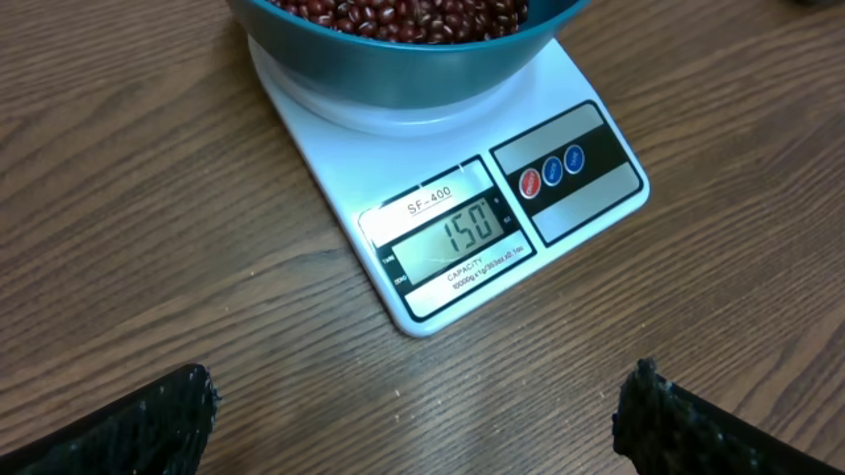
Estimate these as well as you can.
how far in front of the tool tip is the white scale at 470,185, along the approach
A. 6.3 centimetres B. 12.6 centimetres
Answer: B. 12.6 centimetres
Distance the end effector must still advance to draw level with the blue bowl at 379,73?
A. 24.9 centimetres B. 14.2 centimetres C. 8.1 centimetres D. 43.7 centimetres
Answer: C. 8.1 centimetres
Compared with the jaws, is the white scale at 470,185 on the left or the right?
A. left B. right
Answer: B. right
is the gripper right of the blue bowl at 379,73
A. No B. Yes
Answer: B. Yes
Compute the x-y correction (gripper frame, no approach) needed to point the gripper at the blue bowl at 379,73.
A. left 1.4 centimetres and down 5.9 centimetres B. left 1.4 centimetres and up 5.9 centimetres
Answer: B. left 1.4 centimetres and up 5.9 centimetres
